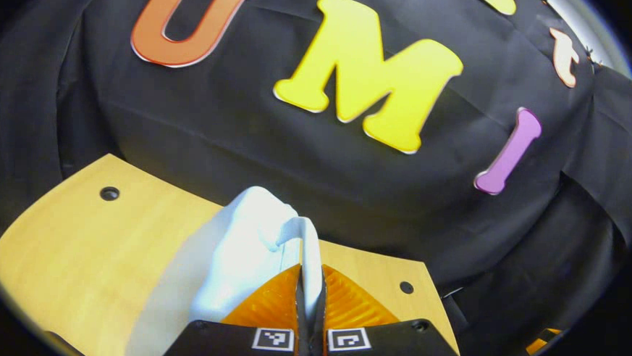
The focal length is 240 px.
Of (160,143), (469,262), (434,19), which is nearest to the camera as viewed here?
(434,19)

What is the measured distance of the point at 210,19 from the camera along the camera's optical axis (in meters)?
0.33

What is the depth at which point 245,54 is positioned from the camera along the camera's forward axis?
15.02 inches

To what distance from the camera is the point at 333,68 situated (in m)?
0.40

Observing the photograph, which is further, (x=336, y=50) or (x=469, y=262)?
(x=469, y=262)

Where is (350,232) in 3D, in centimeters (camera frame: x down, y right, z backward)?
(16.9, 9.5, -60.6)

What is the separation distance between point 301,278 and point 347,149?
0.39 meters

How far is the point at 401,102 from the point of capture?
43.5cm

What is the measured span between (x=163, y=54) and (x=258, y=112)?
291 millimetres

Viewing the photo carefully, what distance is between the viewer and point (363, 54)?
387 millimetres

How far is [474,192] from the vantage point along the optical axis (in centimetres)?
54.7

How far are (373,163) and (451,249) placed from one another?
1.592 feet

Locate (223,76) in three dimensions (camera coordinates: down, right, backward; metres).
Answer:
(-0.235, -0.192, -0.402)

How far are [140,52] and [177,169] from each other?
0.36 metres

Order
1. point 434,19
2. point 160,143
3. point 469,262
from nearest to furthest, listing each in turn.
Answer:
point 434,19, point 160,143, point 469,262

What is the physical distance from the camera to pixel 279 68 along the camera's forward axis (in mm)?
401

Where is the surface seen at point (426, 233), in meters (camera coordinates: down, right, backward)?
(0.196, 0.336, -0.623)

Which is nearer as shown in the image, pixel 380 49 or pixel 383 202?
pixel 380 49

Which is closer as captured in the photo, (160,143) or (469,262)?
(160,143)

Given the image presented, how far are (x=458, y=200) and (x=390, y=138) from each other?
0.31 m

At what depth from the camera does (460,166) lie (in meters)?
0.51

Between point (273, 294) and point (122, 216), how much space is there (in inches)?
19.56

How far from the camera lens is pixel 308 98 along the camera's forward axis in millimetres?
432
